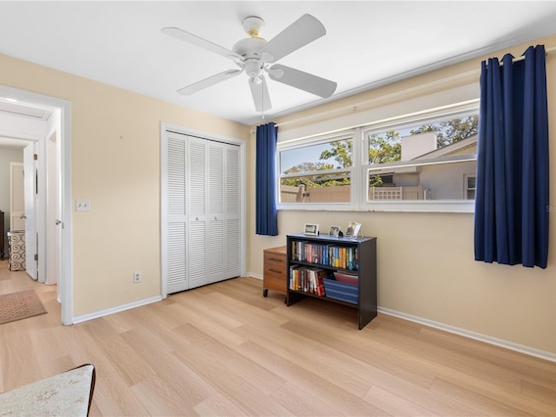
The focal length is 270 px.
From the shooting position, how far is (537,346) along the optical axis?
219 cm

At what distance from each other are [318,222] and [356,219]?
0.52m

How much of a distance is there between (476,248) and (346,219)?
1273 millimetres

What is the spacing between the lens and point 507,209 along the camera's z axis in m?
2.17

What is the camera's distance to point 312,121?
3.55m

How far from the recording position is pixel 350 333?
254cm

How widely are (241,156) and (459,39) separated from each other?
2931 millimetres

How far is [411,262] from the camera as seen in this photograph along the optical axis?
9.14 feet

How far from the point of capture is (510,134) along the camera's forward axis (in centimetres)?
215

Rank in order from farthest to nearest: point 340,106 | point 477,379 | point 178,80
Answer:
point 340,106 > point 178,80 > point 477,379

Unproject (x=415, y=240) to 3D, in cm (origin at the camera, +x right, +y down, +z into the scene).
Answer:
(135, 31, 276)

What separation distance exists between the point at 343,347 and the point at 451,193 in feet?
5.65

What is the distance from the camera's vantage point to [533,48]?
210 cm

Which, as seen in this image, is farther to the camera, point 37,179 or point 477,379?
point 37,179

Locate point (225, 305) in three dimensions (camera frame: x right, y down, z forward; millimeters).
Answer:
(-606, 1121, 3140)

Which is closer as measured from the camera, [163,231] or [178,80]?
[178,80]

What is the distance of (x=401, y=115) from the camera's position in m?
2.80

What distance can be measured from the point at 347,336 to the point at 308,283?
0.71 metres

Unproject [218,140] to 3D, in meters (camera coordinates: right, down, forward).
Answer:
(-0.87, -0.99, 3.98)

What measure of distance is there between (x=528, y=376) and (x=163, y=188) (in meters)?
3.69

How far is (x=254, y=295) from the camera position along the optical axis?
352 cm

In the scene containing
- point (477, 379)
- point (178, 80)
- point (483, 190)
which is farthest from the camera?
point (178, 80)
